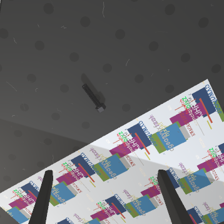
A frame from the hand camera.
[request] Is it the bolt at column 94, row 99 or the point at column 119, row 157 that's closer to the camera?
[reply] The bolt at column 94, row 99
[request] Please tell me the depth of the point at column 19, row 208 as seen from the camera. A rough figure will do.
[reply] 33 cm
[request] Pick the farther one: the point at column 38, row 49 or the point at column 0, row 219.
[reply] The point at column 0, row 219
[request] distance camera the point at column 29, row 4
A rough figure will do.
[reply] 22 cm
